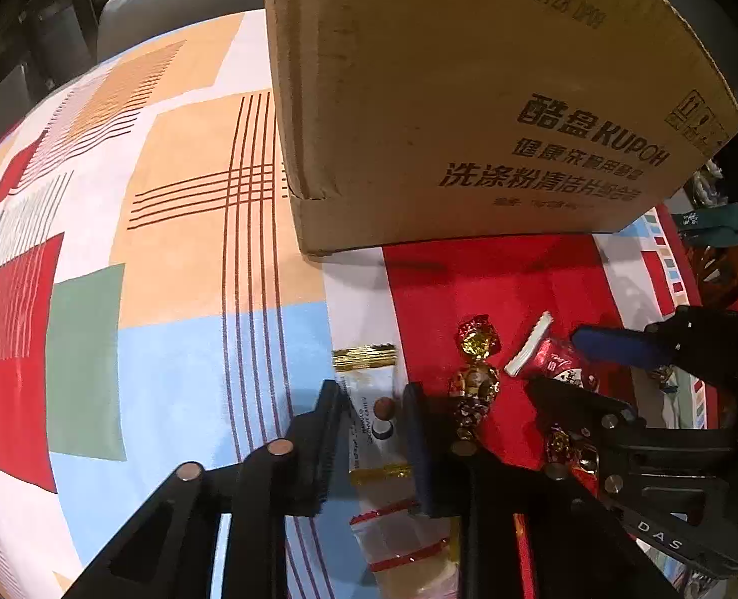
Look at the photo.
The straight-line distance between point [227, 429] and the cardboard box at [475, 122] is 148 millimeters.
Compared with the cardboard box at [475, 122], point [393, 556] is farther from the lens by 22 millimeters.
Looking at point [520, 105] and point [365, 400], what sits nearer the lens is point [520, 105].
